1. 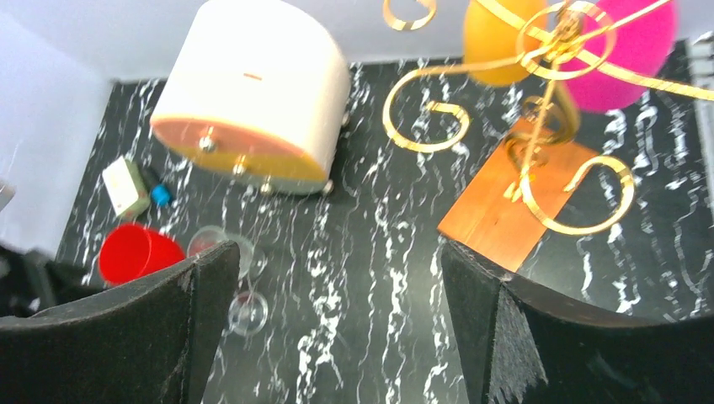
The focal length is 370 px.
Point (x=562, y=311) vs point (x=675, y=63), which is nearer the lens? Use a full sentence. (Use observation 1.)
Measured from the camera, the closer of point (x=562, y=311) and point (x=675, y=63) is point (x=562, y=311).
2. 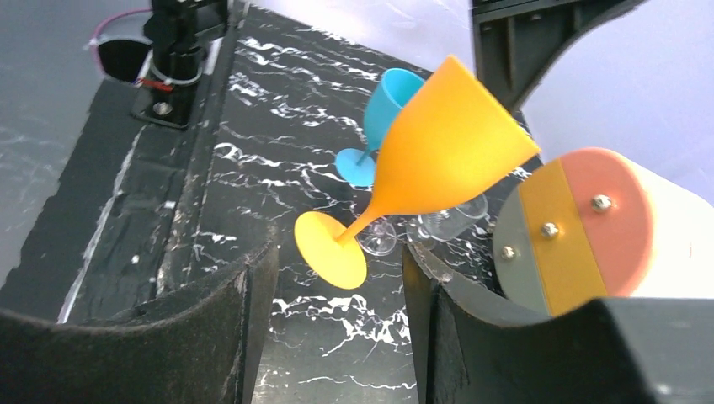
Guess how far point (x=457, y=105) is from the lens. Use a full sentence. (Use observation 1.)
From the lens, point (x=457, y=105) is about 23.4 inches away.
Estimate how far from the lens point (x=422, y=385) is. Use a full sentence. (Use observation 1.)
Point (x=422, y=385) has a depth from the camera of 19.3 inches.
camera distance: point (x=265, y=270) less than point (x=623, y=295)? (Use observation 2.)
Yes.
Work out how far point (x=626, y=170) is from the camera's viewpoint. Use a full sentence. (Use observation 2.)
Seen from the camera, point (x=626, y=170) lies at a depth of 16.8 inches.
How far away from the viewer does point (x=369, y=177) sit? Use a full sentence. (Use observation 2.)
Looking through the camera, point (x=369, y=177) is about 23.1 inches away.
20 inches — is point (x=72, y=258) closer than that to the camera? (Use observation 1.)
No.
